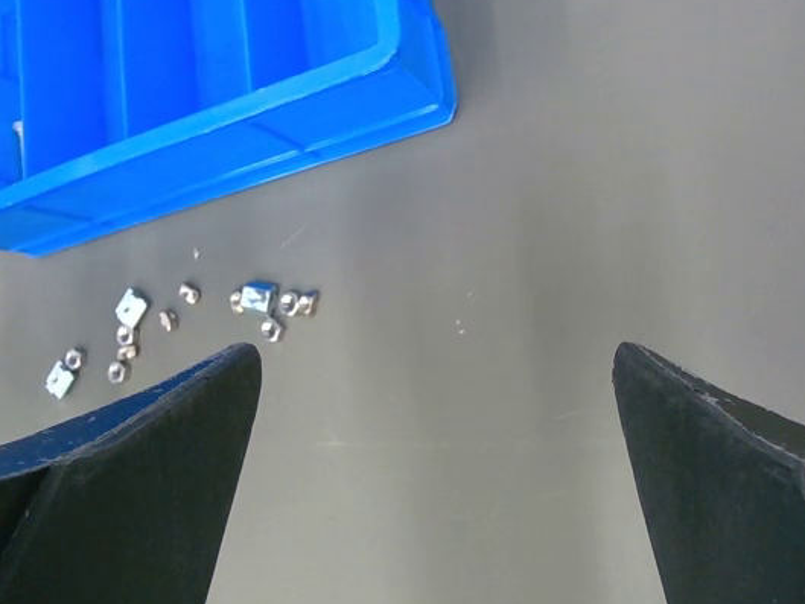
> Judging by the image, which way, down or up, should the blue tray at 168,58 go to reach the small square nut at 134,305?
Down.
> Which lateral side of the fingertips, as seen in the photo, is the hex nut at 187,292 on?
Left.
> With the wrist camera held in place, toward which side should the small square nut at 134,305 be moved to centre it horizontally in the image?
Right.
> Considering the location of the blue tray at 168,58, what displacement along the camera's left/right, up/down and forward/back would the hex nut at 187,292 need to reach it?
Left: 0.9 centimetres, up: 14.2 centimetres, back: 0.9 centimetres.
